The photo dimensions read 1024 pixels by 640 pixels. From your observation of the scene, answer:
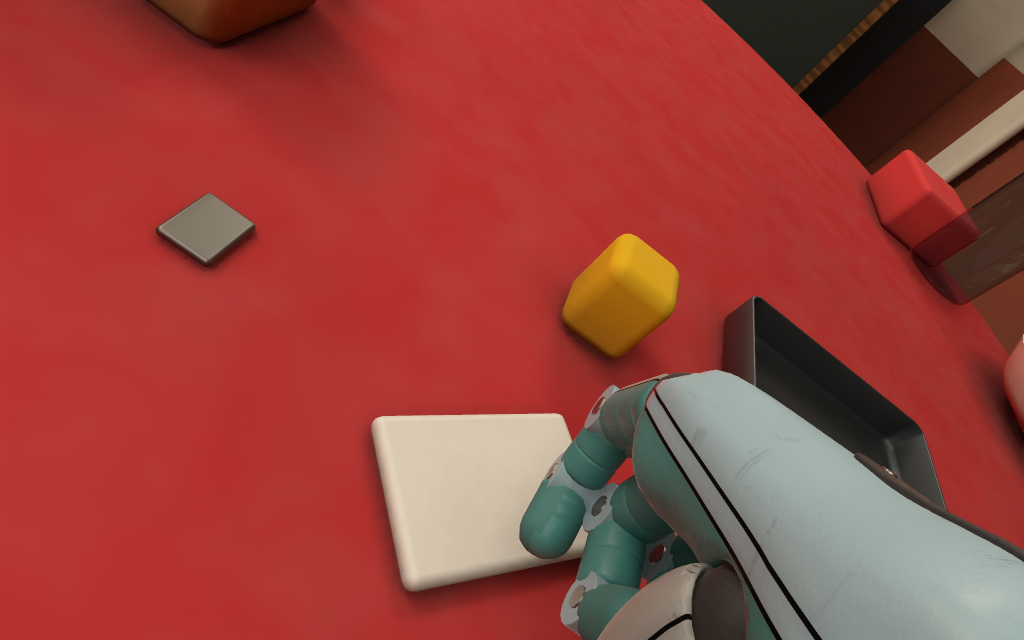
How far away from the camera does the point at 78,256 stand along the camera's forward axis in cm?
20.2

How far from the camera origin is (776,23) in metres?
3.331

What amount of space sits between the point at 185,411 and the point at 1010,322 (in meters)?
3.142

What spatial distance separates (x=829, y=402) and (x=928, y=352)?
277 millimetres

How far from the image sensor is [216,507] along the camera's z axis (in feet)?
0.596

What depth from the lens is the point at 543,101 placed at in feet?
1.530

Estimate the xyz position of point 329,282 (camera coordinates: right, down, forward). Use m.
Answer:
(-0.073, -0.015, 0.253)

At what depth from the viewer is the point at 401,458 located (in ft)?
0.707

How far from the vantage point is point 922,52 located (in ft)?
12.532

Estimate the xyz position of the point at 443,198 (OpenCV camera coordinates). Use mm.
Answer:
(-36, -63, 329)

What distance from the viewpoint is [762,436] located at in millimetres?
106

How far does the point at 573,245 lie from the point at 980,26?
4.565 m

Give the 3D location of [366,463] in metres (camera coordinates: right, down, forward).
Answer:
(-0.050, 0.049, 0.216)

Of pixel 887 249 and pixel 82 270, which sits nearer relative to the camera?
pixel 82 270

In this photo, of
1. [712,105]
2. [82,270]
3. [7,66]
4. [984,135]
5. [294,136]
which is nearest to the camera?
[82,270]

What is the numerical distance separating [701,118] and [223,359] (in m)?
0.583

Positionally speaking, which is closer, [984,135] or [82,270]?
[82,270]

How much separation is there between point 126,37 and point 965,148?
4.037 m

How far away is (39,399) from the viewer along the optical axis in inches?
6.80

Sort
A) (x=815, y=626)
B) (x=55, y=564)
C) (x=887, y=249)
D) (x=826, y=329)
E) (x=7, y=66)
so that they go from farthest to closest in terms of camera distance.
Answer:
(x=887, y=249), (x=826, y=329), (x=7, y=66), (x=55, y=564), (x=815, y=626)

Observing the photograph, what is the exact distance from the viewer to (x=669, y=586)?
0.095 meters

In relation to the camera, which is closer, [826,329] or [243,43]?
[243,43]

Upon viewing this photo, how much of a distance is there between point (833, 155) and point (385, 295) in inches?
33.87
